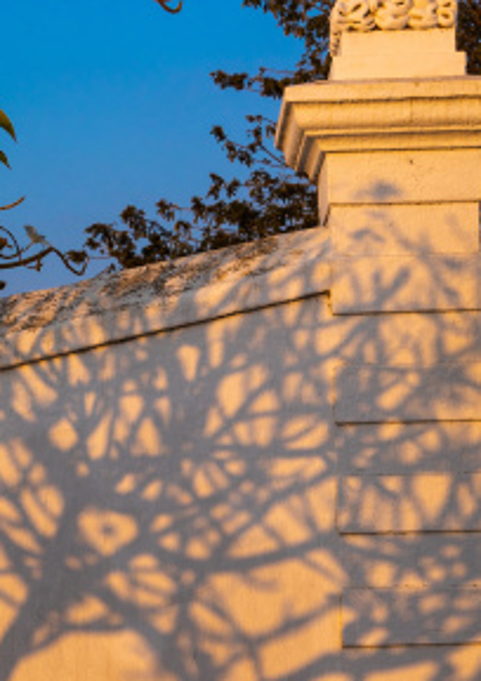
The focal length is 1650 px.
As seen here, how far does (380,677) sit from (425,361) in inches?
45.7

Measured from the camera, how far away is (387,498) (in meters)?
6.04

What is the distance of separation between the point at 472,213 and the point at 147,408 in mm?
1415

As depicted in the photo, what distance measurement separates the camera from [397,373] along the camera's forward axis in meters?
6.12

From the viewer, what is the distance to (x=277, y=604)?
6.02m

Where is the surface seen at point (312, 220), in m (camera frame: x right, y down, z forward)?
(0.94, -1.58, 22.09)

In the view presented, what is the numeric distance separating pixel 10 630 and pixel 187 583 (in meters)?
0.68

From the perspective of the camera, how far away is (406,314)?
6.17 metres

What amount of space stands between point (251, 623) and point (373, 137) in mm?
1853

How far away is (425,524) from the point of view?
6038 millimetres

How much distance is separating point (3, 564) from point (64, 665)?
44 cm

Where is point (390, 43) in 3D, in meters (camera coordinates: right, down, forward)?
(0.56, -1.11, 6.34)

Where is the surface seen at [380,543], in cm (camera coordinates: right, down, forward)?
(51, 74, 602)

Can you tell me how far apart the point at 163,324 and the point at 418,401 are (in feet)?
3.21

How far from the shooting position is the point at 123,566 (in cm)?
606

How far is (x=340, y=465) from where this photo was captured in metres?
6.05

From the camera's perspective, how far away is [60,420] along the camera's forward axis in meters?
6.16

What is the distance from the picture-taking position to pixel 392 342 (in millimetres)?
6143
